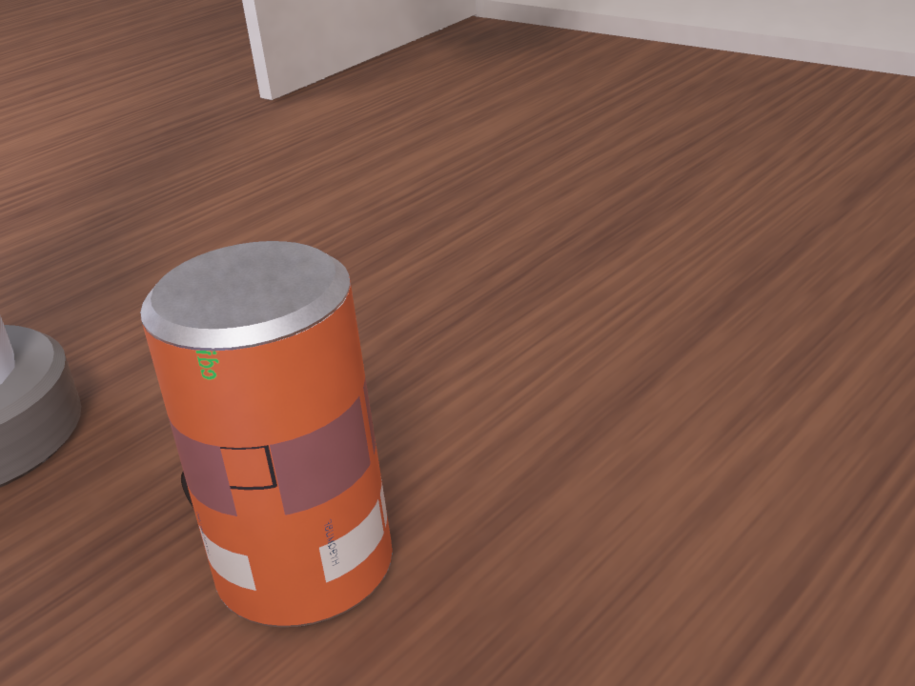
Q: From this photo, how wide is the can in centimeters?
A: 6.3
Q: Distance of the can from the lens in centimeters?
A: 32.5
Q: How long does the can measure from end to end in centimeters?
A: 13.2
